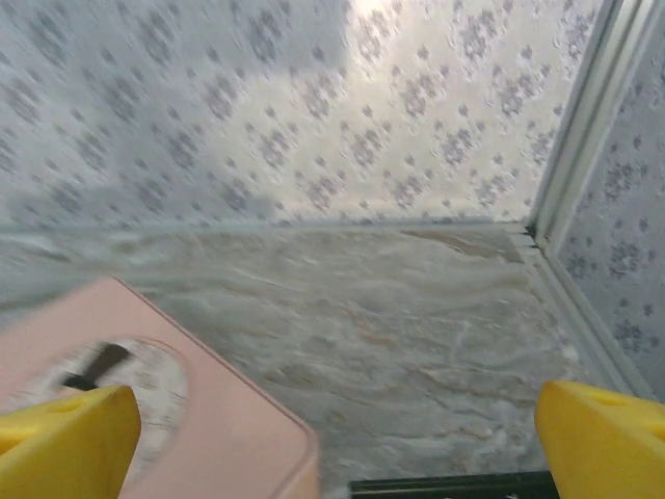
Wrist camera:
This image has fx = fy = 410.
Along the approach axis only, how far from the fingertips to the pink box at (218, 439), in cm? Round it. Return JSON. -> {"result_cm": 9}
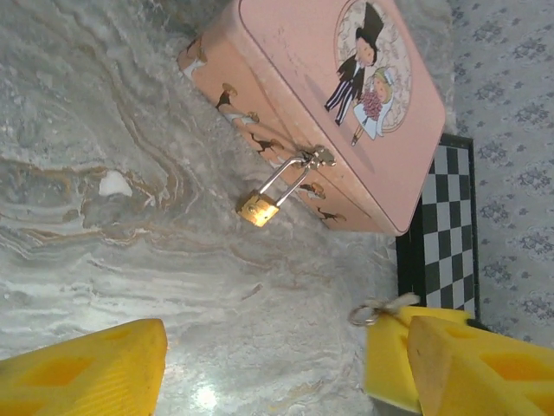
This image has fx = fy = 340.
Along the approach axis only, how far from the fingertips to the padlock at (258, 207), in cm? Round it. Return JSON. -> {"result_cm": 19}
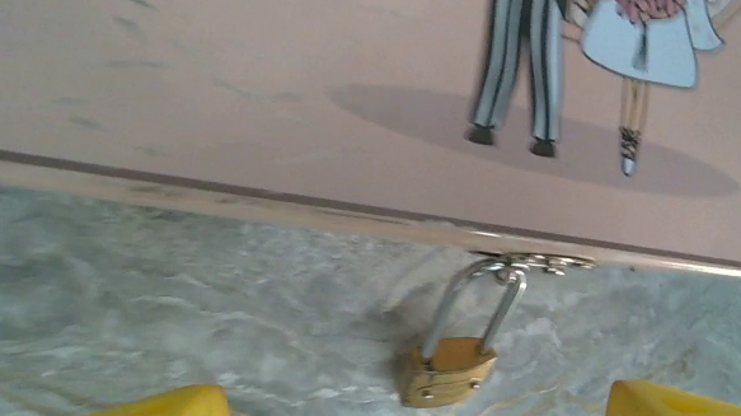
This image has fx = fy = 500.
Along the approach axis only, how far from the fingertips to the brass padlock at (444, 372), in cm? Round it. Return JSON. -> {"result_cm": 6}
